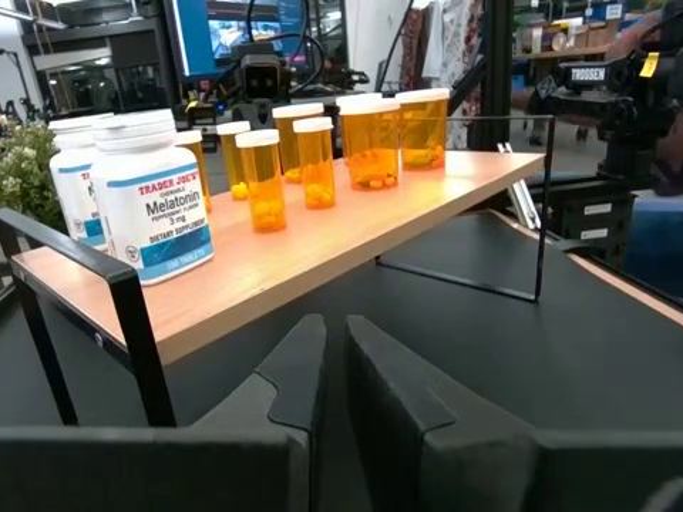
Question: Which way does the white bottle located at [147, 169] travel if it's shoved inward, toward the photo's middle, left or right?
Answer: right

Question: Which side edge of the image is the round cap located at [318, 123] not nearer to than the white bottle located at [147, 169], left or right?
Answer: left

